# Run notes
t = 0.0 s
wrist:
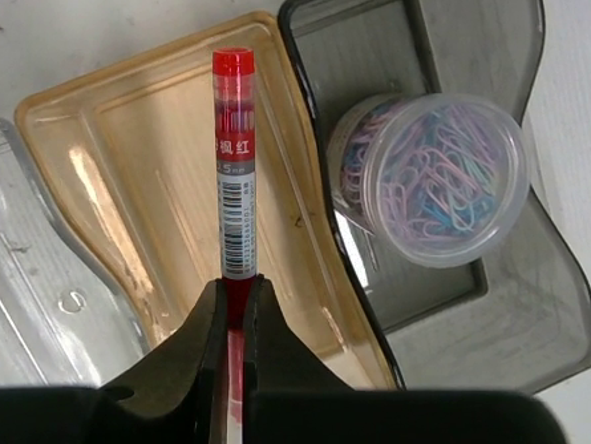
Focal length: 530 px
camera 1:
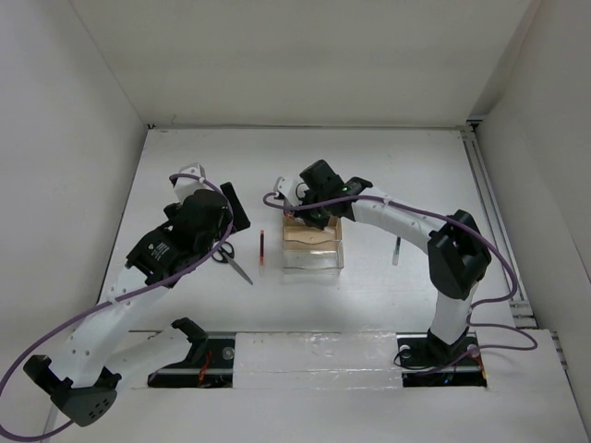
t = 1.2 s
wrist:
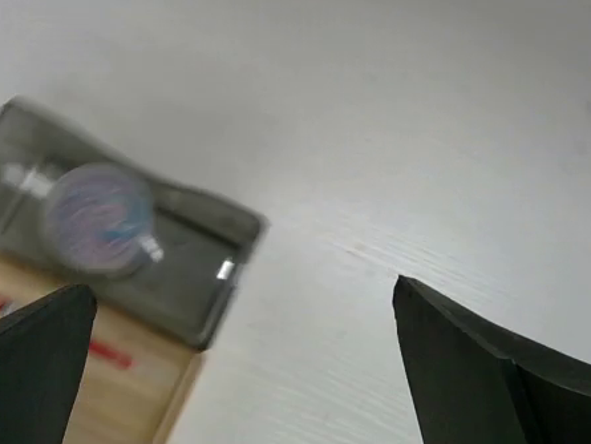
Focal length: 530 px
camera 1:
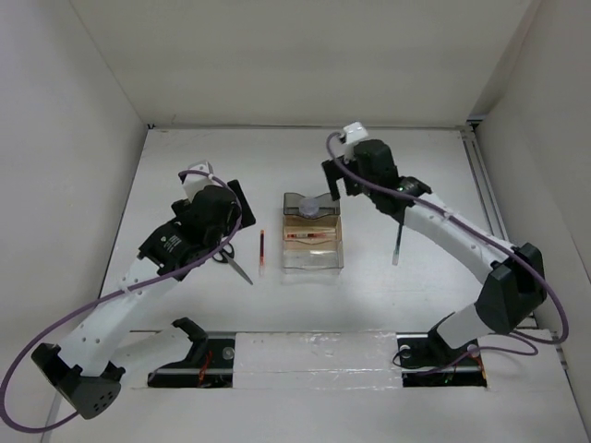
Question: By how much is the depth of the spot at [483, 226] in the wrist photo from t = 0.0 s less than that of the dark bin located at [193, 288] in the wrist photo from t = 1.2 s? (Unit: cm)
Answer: 14.6 cm.

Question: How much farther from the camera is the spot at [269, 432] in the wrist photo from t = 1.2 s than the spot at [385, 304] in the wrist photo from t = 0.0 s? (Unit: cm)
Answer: 8.0 cm.

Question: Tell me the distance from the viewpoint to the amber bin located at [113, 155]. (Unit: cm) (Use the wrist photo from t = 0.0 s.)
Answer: 20.9 cm.

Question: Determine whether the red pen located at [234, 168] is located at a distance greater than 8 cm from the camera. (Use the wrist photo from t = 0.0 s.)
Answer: Yep.

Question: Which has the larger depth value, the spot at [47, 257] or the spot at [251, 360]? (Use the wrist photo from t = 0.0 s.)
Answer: The spot at [47, 257].

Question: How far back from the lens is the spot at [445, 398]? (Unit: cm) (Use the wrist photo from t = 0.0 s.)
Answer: 3.4 cm.

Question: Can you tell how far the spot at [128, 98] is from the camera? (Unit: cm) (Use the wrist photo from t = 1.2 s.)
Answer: 35.1 cm.

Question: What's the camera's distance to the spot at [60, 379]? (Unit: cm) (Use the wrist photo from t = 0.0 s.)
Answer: 23.3 cm.

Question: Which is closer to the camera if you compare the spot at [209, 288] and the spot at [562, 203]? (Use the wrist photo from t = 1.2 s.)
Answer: The spot at [209, 288].

